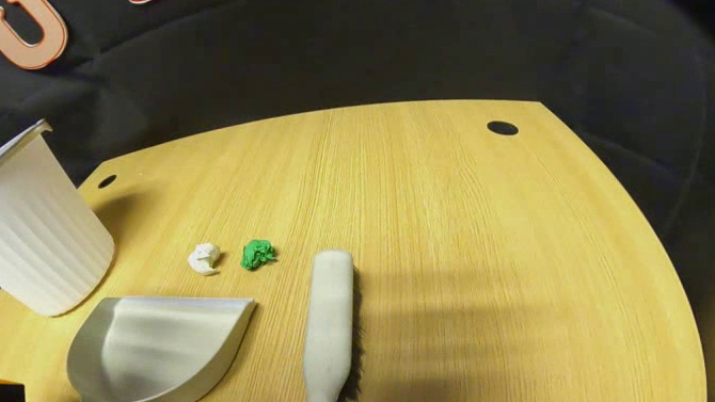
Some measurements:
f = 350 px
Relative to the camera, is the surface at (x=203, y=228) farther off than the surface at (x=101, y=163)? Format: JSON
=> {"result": false}
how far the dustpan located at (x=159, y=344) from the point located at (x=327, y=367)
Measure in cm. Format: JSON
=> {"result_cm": 20.8}
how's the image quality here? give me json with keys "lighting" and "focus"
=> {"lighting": "bright enough to see the table clearly, with some soft shadows", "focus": "mostly clear, a bit soft"}
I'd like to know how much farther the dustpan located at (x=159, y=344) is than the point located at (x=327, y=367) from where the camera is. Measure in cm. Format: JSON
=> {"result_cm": 8.1}
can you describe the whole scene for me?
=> a light wood table sits in front of a dark fabric-like backdrop, with part of some orange-pink lettering at the top left. on the table there's a white ribbed bin, a grey dustpan, a pale handle-like object, and two crumpled bits, one white and one green.
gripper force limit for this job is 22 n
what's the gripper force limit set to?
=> 22 n
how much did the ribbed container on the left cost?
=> can't tell from the photo
